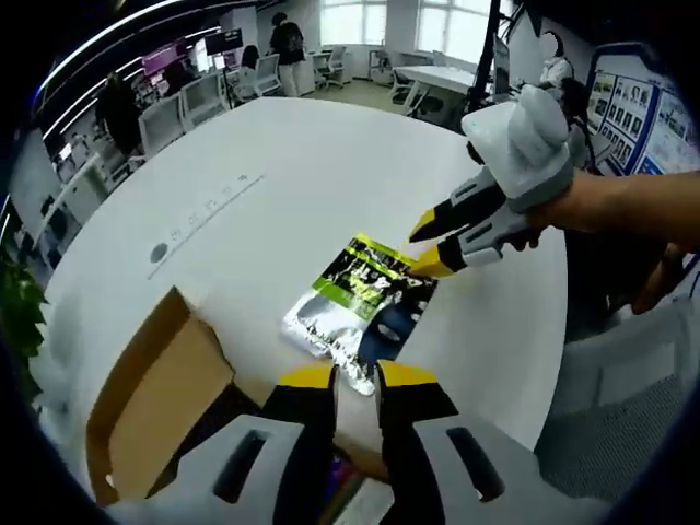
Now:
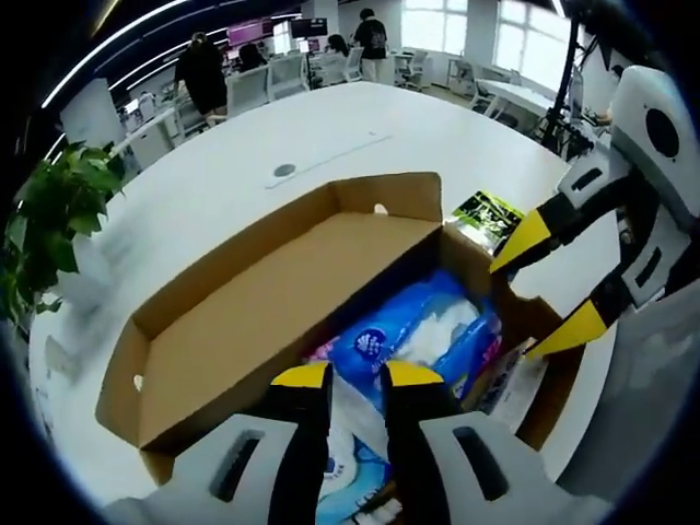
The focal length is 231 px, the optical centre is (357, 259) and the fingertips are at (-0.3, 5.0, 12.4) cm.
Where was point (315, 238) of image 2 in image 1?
[171, 357]
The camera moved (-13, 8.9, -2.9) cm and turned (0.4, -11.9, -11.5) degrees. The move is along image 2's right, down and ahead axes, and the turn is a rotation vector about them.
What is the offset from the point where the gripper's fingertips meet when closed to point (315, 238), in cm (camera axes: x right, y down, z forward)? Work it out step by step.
Match in image 1: (171, 357)
Lens distortion: too large to triangulate
Estimated depth ≈ 23.0 cm
Right of the camera = (x - centre x) · depth / focal length = (315 - 357) · 23.0 / 231 = -4.2 cm
Down from the camera = (y - centre y) · depth / focal length = (238 - 259) · 23.0 / 231 = -2.1 cm
From the fingertips = (right, down, depth) - fingertips = (-4.2, -2.1, 23.0) - (-0.3, 5.0, 12.4) = (-3.9, -7.1, 10.6) cm
If I closed now, would that point be between the fingertips? no
